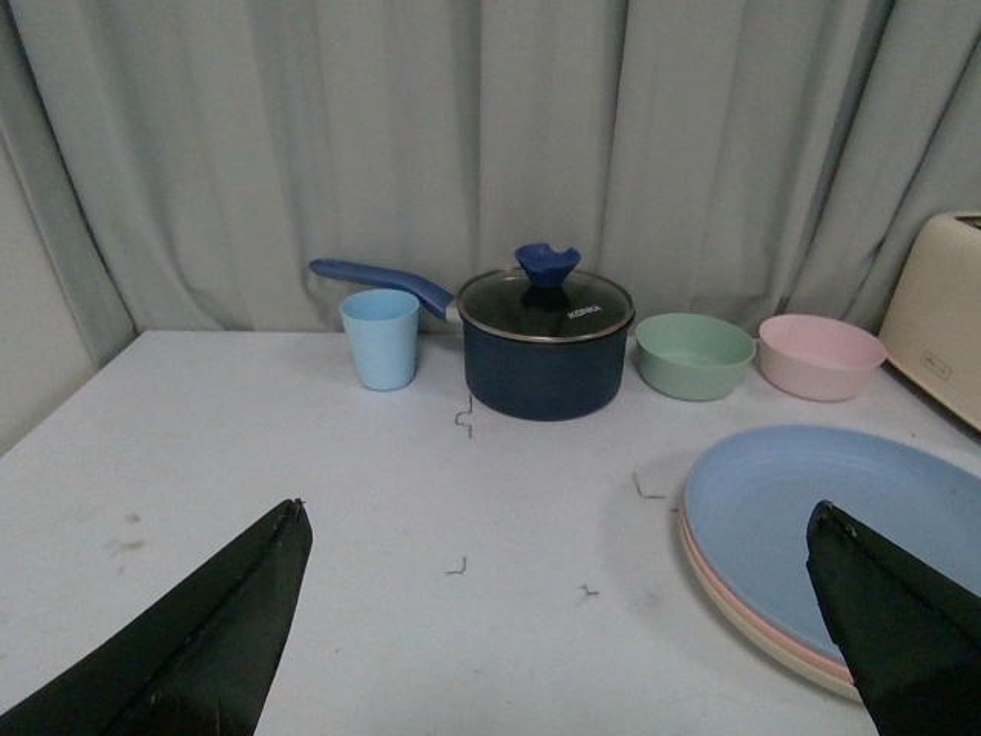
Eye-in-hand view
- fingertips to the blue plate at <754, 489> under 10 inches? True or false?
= False
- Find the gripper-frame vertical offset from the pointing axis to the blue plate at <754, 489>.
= Down by 9.7 inches
